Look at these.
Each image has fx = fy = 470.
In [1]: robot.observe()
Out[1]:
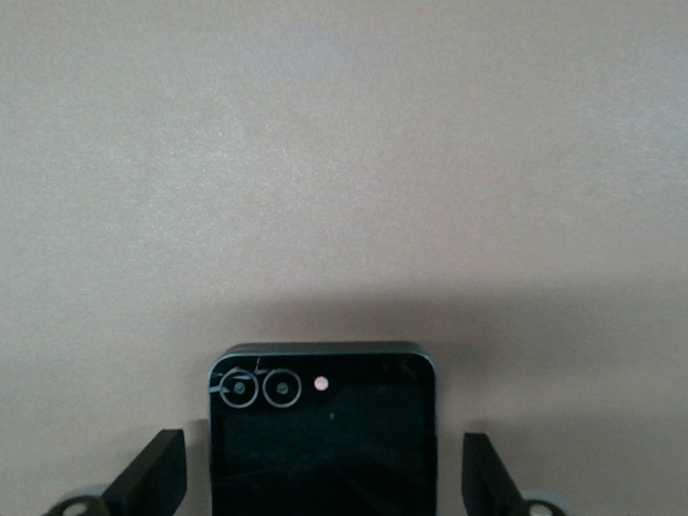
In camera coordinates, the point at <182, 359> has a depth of 0.160 m.
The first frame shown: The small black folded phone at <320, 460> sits 0.148 m from the camera.
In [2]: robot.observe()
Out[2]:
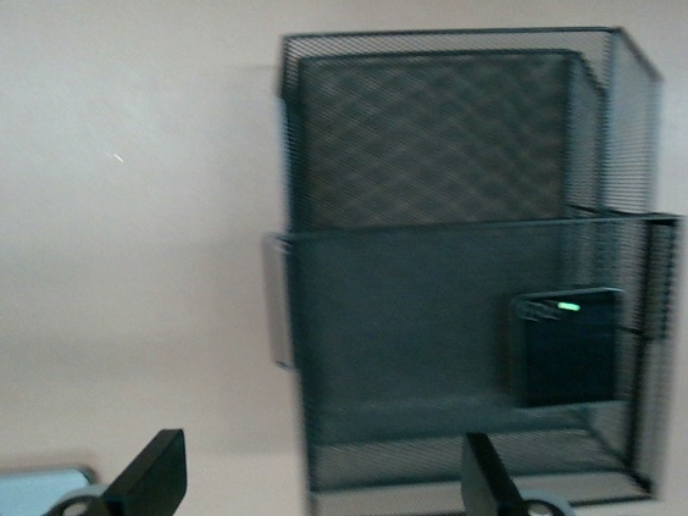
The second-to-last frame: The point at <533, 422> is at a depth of 0.160 m.
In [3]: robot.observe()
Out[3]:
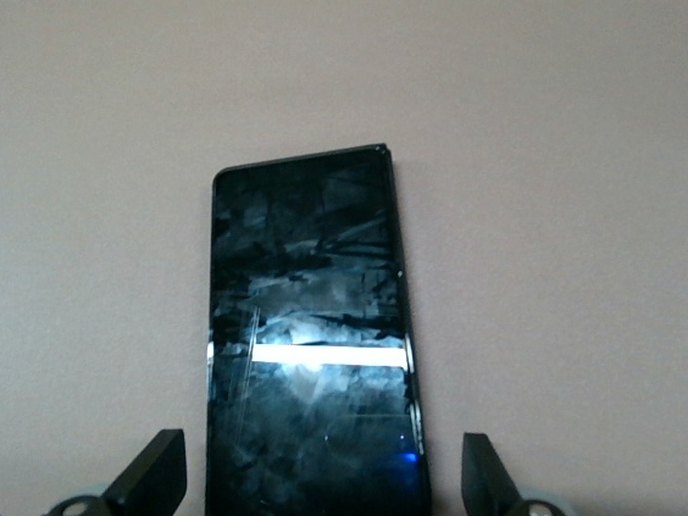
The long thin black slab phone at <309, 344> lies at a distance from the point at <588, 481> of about 0.101 m.
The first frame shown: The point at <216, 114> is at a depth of 0.160 m.
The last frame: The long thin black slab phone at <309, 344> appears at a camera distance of 0.163 m.
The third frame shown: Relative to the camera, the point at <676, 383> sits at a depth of 0.151 m.
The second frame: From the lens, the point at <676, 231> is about 0.287 m away.
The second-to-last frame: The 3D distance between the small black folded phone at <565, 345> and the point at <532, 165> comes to 0.187 m.
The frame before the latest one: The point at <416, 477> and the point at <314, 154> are 0.277 m apart.
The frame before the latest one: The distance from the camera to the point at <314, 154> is 0.420 m.
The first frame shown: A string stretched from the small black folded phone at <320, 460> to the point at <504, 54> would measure 0.148 m.
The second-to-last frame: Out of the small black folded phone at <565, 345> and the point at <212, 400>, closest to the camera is the small black folded phone at <565, 345>.
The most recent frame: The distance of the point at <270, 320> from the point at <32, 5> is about 0.232 m.
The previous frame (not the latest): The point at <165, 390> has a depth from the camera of 0.456 m.
